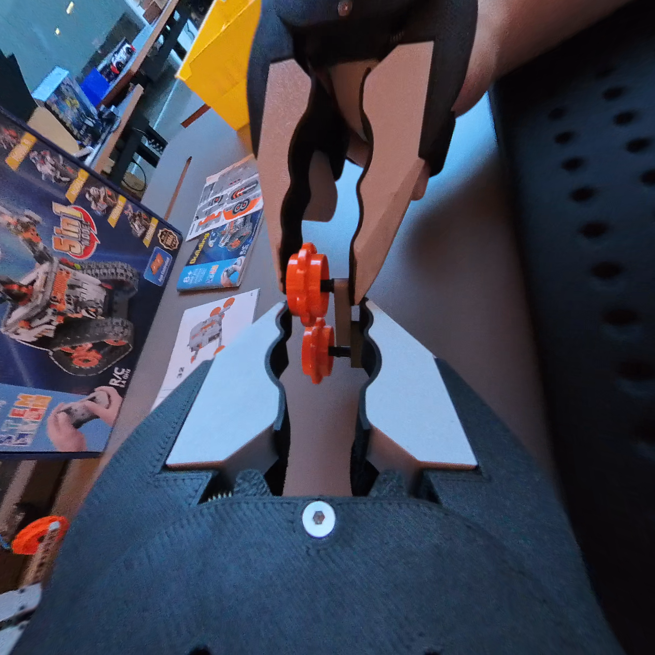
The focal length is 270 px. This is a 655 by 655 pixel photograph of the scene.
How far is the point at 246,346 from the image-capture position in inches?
3.96

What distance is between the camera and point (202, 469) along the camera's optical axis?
0.206 ft

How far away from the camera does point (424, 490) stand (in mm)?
62

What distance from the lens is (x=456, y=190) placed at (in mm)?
203

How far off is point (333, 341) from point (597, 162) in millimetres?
160

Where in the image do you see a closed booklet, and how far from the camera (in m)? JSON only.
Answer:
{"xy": [219, 255], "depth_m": 0.343}

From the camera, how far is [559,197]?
14.0 centimetres

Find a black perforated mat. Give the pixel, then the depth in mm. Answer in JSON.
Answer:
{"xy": [584, 248], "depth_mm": 126}

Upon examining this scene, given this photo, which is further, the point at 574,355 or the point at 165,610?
the point at 574,355

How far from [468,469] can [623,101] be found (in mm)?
209

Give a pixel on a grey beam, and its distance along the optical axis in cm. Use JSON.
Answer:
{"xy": [343, 311], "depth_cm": 13.5}

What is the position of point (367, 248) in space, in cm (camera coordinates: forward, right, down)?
(11.7, 1.7, -3.4)

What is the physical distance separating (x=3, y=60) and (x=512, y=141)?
2159 millimetres

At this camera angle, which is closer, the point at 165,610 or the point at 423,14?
the point at 165,610

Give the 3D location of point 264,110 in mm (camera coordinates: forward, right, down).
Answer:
(127, -29, -101)

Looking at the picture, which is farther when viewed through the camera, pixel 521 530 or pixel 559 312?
pixel 559 312

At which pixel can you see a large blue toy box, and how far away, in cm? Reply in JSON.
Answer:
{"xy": [63, 283], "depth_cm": 29.9}

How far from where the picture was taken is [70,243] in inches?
12.10

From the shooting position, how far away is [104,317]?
32.9cm

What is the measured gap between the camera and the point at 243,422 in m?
0.072

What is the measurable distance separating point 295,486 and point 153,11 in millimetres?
3418
